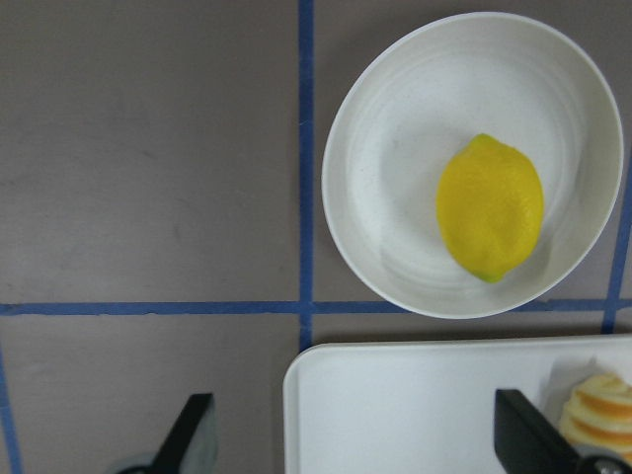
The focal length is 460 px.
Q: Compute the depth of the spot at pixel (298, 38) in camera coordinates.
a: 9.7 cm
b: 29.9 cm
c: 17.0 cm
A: b: 29.9 cm
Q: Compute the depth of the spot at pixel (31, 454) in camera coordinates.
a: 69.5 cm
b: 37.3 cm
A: b: 37.3 cm
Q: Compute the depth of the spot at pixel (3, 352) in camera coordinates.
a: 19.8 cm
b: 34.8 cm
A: b: 34.8 cm
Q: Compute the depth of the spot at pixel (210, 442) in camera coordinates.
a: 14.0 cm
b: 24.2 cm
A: a: 14.0 cm
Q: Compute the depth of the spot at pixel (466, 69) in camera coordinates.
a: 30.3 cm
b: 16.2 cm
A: a: 30.3 cm
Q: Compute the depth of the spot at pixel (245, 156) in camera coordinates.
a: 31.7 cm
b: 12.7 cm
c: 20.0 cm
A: a: 31.7 cm
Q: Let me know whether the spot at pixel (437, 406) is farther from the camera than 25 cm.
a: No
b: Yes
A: b: Yes
